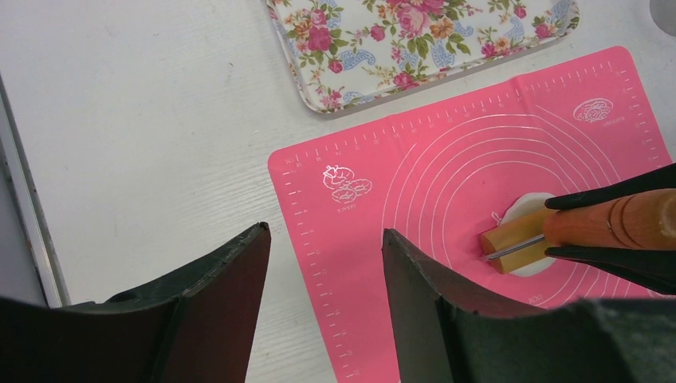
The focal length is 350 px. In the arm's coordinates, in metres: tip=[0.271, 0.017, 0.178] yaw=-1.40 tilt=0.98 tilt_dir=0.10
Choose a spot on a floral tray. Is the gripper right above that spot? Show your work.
Floral tray: pixel (369, 48)
Going straight down, the gripper lands at: (311, 230)
Offset right in the picture ≈ 0.053 m
Offset up in the picture ≈ 0.178 m
Picture right, in the arm's axes = (cos(yaw), sin(yaw)) = (cos(-1.40), sin(-1.40)) = (0.170, -0.985)
Picture up, in the arm's axes = (-sin(yaw), cos(yaw)) = (0.985, 0.170)
Move = offset right * picture right + offset up * picture up = 0.053 * (0.170, -0.985) + 0.178 * (0.985, 0.170) = (0.184, -0.022) m
Goal = tip + move = (0.271, 0.017) + (0.184, -0.022) = (0.455, -0.005) m
Distance to move = sqrt(0.184^2 + (-0.022)^2) = 0.185 m
Lined up (within 0.02 m)? 0.185 >= 0.02, so no
